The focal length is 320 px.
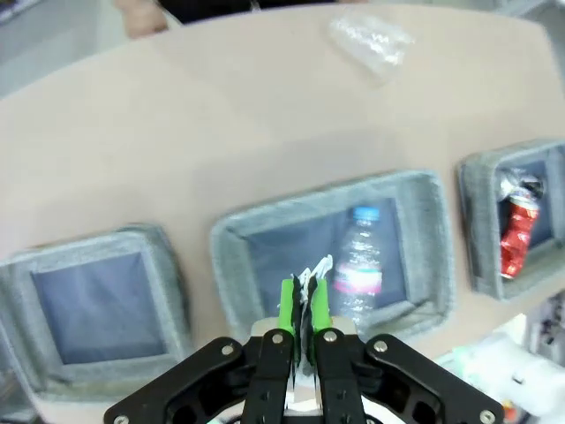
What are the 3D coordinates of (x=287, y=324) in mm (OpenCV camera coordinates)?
(1, 42, 122)

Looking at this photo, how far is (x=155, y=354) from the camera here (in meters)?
0.413

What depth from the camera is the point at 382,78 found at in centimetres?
42.7

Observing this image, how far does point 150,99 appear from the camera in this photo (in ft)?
1.301

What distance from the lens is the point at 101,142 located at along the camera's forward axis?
393mm

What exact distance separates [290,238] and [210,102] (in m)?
0.212

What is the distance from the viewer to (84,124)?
388 millimetres

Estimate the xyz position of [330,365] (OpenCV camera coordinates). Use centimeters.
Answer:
(1.4, 4.6, 9.1)

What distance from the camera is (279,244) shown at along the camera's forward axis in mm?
422

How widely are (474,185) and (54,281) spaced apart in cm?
63.6

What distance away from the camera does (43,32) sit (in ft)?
3.571

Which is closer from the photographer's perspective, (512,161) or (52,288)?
(52,288)

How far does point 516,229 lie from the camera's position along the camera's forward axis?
1.333 feet

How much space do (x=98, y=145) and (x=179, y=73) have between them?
0.501 ft

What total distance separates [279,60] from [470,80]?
32.1 cm

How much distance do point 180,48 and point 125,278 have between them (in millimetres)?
333

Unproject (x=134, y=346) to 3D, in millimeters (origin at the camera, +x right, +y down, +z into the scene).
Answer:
(-222, 190, 409)

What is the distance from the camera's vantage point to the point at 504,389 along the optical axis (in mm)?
512

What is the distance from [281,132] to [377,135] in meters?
0.136

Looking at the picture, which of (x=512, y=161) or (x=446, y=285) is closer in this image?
(x=446, y=285)

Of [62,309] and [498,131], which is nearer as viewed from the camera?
[62,309]
